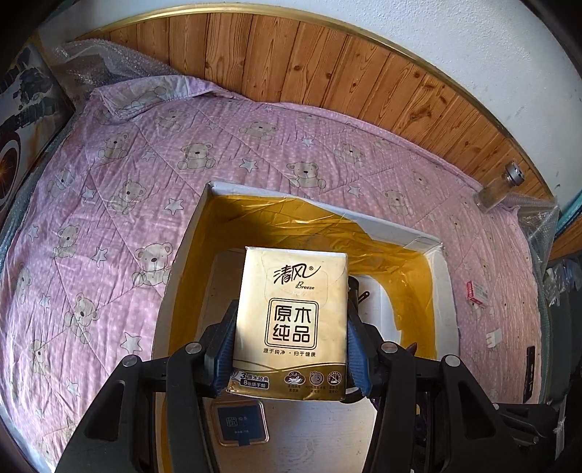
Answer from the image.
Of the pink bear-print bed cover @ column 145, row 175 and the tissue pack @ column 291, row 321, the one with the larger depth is the pink bear-print bed cover.
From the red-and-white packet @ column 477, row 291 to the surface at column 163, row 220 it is 21.3 inches.
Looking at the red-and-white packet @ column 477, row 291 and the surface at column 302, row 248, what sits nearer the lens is the surface at column 302, row 248.
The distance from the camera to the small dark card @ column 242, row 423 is 5.4 inches.
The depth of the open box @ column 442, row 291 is 6.8 inches.
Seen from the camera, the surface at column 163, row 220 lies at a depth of 10.3 inches.
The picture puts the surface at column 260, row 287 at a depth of 3.9 inches.
